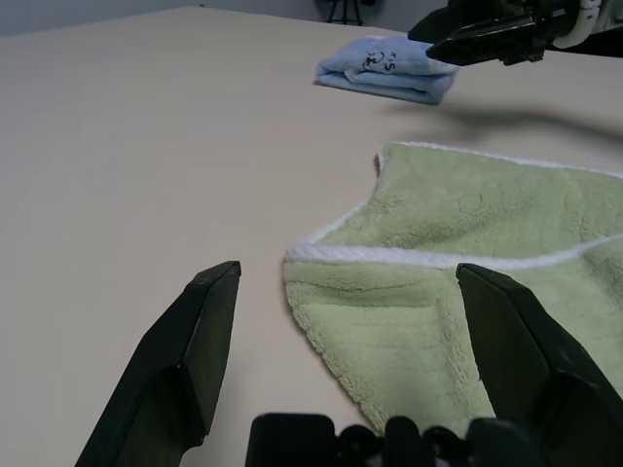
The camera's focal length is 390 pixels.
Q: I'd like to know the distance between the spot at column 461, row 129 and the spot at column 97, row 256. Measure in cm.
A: Around 30.9 cm.
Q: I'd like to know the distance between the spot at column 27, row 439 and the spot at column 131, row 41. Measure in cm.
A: Around 61.7 cm.
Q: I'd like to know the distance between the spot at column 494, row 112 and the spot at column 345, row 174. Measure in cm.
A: Around 20.6 cm.
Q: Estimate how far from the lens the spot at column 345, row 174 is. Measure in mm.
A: 279 mm, roughly.
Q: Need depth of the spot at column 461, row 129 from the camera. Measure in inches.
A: About 13.6 in from the camera.
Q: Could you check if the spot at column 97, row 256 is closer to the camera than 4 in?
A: No.
